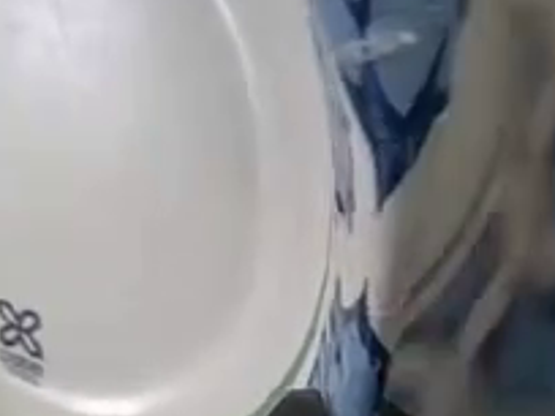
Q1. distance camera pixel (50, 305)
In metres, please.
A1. 0.166 metres

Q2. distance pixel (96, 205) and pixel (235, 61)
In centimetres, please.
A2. 3.9 centimetres

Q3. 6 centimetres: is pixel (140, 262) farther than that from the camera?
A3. yes

